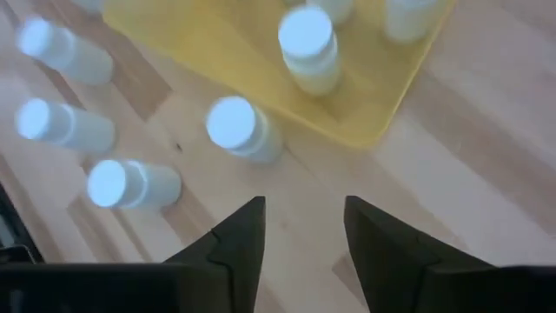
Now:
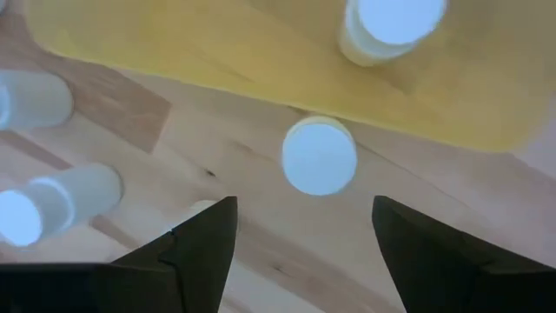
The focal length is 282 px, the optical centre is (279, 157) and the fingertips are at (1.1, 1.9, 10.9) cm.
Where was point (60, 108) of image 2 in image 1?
[101, 73]
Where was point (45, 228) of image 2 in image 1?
[45, 132]
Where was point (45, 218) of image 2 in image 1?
[50, 129]
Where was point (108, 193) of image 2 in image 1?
[103, 140]
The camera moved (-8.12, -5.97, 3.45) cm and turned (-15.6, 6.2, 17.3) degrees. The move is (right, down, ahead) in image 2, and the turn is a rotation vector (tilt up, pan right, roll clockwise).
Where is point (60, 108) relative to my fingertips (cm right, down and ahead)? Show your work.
Same point in image 1: (101, 73)
Lens distortion: small
Without the rotation = (101, 73) rotated by (15.6, -6.2, -17.3) degrees = (-1, 46)
Disparity in y = 46 − 108 = -62 px
Pixels from centre = 46 − 157 = -111 px
Depth = (focal length × move down − pixels from centre × move ahead) / disparity = (282 × (-5.97) − (-111) × 3.45) / (-62) = (-1683.54 − (-382.95)) / (-62) = -1300.59 / (-62) = 21.0 cm
Right of the camera ≈ -16.6 cm
Down from the camera ≈ -3.8 cm
From the fingertips = (right, down, depth) − fingertips = (-16.6, -3.8, 21.0) − (1.1, 1.9, 10.9) = (-17.7, -5.7, 10.1) cm
Would the fingertips close on that exact spot? no
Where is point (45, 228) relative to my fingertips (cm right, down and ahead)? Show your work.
Same point in image 1: (45, 132)
Lens distortion: small
Without the rotation = (45, 132) rotated by (15.6, -6.2, -17.3) degrees = (-28, 133)
Disparity in y = 133 − 228 = -95 px
Pixels from centre = 133 − 157 = -24 px
Depth = (focal length × move down − pixels from centre × move ahead) / disparity = (282 × (-5.97) − (-24) × 3.45) / (-95) = (-1683.54 − (-82.8)) / (-95) = -1600.74 / (-95) = 16.8 cm
Right of the camera ≈ -14.2 cm
Down from the camera ≈ 4.2 cm
From the fingertips = (right, down, depth) − fingertips = (-14.2, 4.2, 16.8) − (1.1, 1.9, 10.9) = (-15.3, 2.3, 5.9) cm
Would the fingertips close on that exact spot? no
